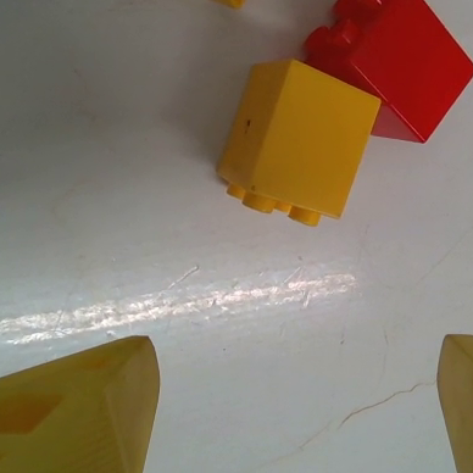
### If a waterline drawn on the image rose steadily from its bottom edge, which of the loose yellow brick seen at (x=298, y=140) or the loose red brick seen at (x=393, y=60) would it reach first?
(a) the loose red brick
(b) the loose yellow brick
(b)

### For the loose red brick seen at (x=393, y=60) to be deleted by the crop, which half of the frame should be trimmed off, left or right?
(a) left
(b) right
(b)

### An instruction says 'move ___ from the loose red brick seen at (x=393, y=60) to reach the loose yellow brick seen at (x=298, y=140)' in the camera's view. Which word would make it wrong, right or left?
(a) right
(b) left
(a)

